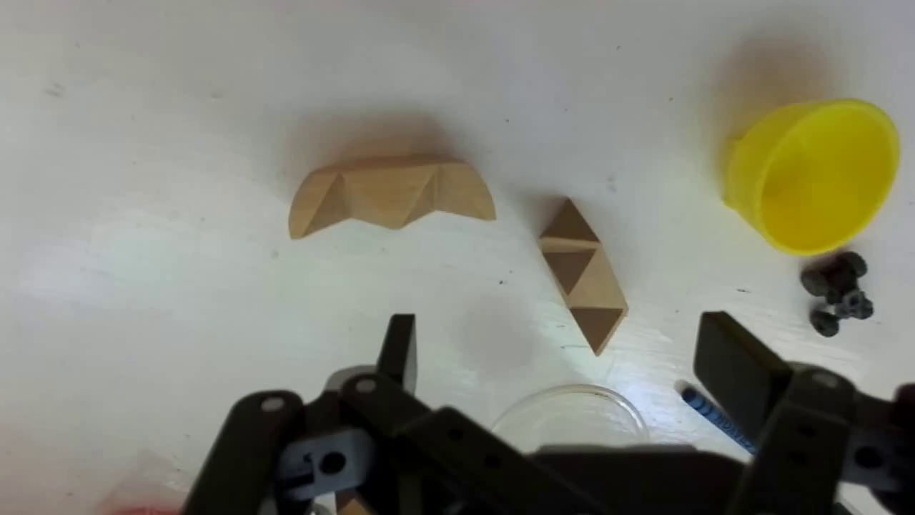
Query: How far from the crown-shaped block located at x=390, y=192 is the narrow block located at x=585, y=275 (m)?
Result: roughly 0.080 metres
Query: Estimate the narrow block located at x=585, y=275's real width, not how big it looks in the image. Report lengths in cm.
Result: Probably around 2.1 centimetres.
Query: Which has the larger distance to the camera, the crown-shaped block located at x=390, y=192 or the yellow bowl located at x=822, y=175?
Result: the yellow bowl
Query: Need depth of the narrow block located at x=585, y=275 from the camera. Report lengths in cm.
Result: The narrow block located at x=585, y=275 sits about 20.1 centimetres away.
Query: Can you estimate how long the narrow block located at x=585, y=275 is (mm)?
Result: It measures roughly 55 millimetres.
